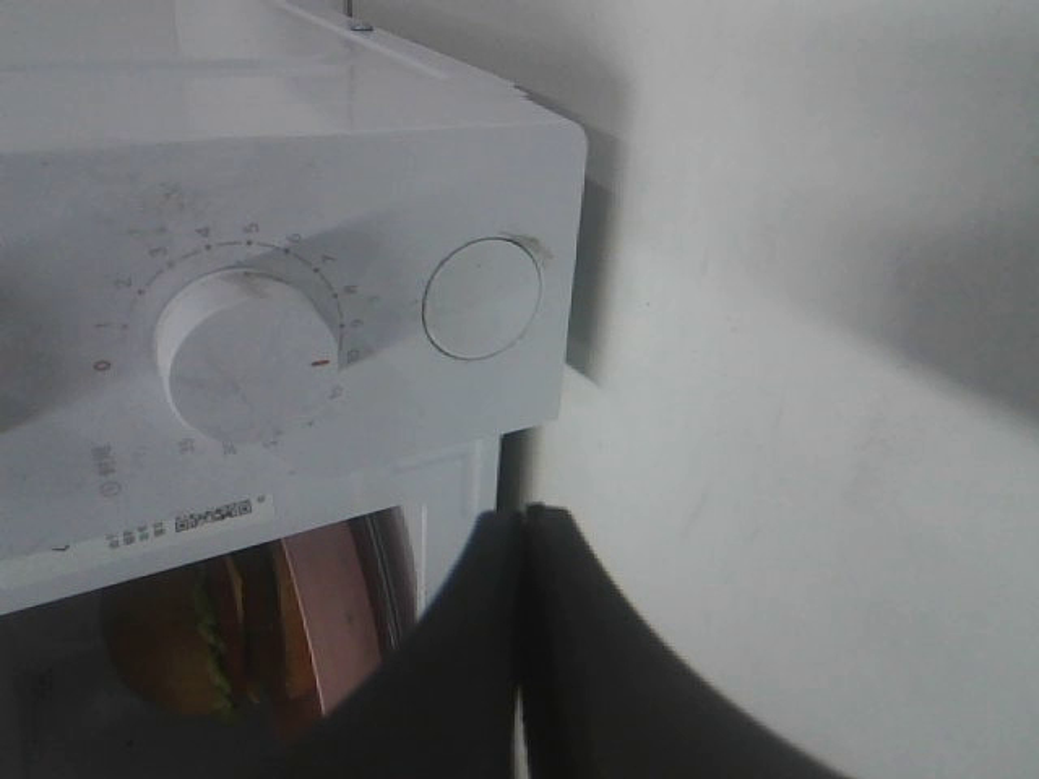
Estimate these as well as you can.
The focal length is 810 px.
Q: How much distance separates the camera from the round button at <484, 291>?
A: Close to 21.9 cm.
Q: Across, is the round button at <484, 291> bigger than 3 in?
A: no
